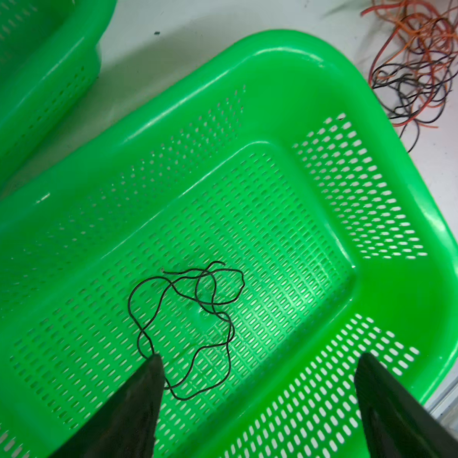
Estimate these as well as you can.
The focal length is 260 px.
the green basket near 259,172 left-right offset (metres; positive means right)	0.002
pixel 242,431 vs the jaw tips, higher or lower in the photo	lower
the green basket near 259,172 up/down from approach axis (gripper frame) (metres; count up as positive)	0.018
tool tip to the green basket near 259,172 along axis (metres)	0.185
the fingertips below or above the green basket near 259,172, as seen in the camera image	below
